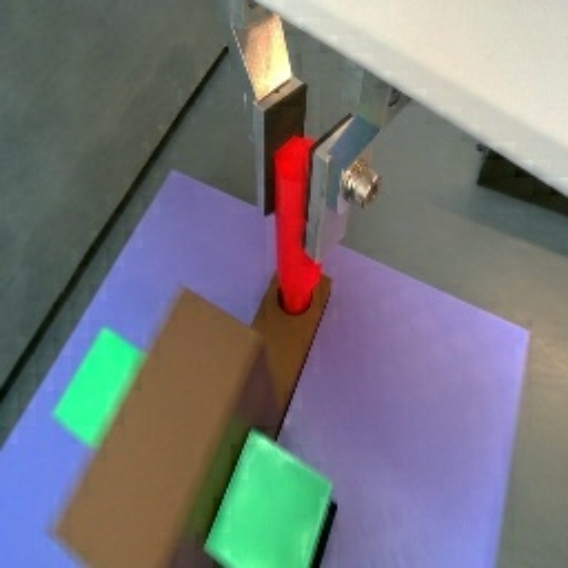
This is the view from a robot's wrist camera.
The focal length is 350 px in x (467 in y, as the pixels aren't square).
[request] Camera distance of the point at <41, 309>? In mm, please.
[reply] The camera is 270 mm from the point at <41, 309>.
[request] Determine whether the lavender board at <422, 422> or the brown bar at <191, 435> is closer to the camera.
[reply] The brown bar, by the look of it.
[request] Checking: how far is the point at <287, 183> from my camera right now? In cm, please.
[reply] Around 13.1 cm.
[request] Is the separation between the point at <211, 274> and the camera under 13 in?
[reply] yes
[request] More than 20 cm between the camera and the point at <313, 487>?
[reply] no
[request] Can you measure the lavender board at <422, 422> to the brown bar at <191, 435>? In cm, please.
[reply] Somewhere around 11.5 cm.
